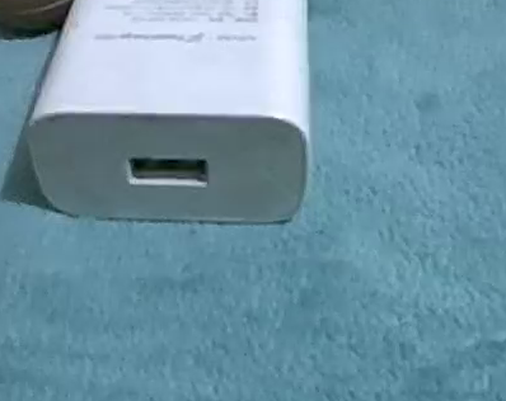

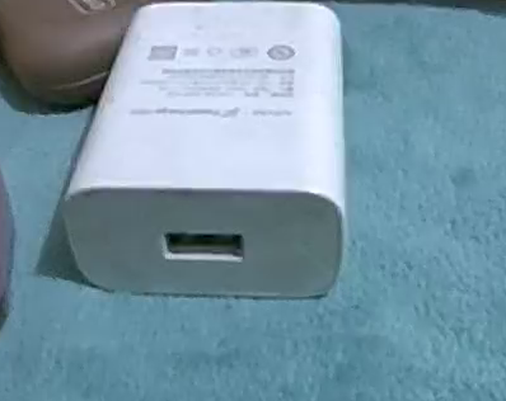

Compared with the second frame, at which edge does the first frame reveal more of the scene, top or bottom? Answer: Bottom
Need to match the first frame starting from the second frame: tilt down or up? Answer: Down
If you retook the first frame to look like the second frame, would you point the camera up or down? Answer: Up
